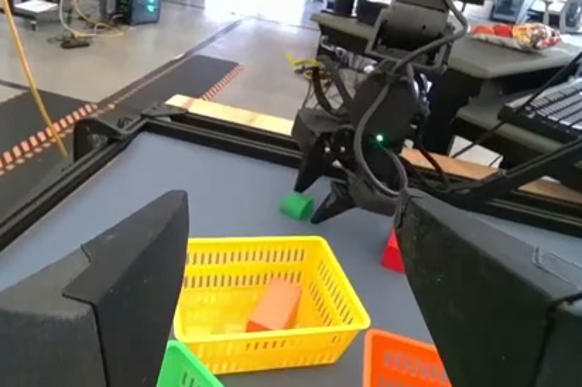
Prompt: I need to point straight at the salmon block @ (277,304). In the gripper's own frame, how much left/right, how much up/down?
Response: Move 1.6 centimeters right and 21.5 centimeters down.

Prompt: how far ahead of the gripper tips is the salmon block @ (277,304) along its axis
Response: 22.5 centimeters from the fingertips.

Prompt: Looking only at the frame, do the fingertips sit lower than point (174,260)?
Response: No.

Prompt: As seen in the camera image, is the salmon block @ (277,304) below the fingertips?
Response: Yes.

